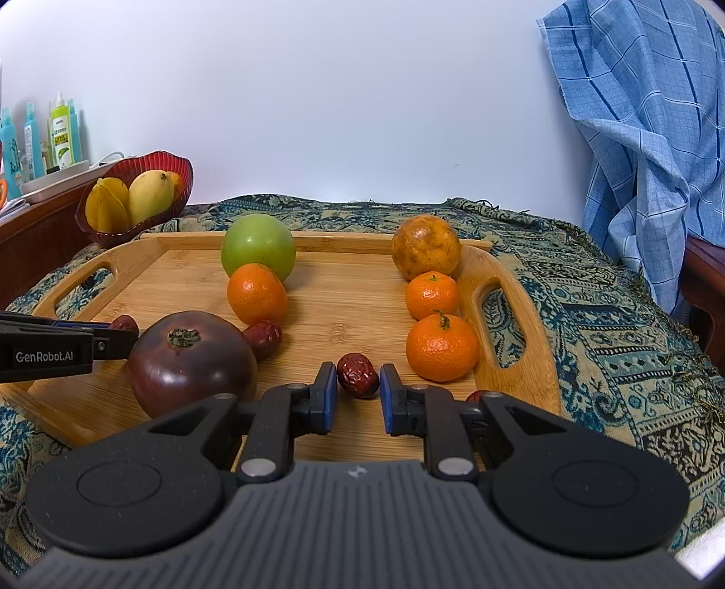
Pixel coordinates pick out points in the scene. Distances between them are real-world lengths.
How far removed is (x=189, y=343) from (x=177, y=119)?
0.672 metres

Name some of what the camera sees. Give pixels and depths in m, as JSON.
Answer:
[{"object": "tangerine", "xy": [442, 347], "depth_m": 0.169}, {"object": "wooden tray", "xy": [345, 317], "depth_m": 0.233}, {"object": "loose date", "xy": [264, 338], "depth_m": 0.191}, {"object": "green apple", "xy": [258, 247], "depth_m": 0.231}, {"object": "dark purple fruit", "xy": [190, 363], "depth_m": 0.131}, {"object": "red bowl", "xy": [179, 166], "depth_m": 0.503}]

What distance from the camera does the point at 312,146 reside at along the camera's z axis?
0.607m

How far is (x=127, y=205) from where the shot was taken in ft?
1.327

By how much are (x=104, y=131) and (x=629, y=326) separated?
40.99 inches

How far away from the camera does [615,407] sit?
0.159 meters

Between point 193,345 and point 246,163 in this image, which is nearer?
point 193,345

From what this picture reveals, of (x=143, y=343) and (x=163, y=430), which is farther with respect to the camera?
(x=143, y=343)

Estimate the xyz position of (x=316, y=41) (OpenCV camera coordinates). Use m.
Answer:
(-0.079, -0.462, 0.504)

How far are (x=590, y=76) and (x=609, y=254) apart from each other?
36.6 cm

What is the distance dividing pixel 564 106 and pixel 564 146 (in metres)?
0.086

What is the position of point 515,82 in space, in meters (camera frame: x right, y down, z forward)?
(0.299, -0.395, 0.507)

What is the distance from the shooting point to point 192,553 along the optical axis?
3.3 centimetres

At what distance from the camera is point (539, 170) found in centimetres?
58.7

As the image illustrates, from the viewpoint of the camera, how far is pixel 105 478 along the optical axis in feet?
0.140

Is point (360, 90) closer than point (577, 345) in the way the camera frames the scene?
No

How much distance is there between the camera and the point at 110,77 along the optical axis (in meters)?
0.523

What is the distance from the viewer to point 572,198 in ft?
1.982
